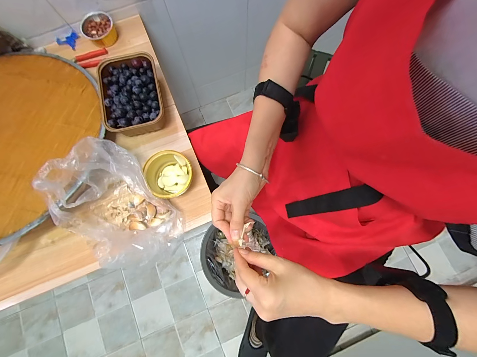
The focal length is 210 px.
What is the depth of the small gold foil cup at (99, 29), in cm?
52.1
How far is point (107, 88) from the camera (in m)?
0.44
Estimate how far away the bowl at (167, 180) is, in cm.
44.8
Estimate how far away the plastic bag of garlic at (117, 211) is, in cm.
39.3
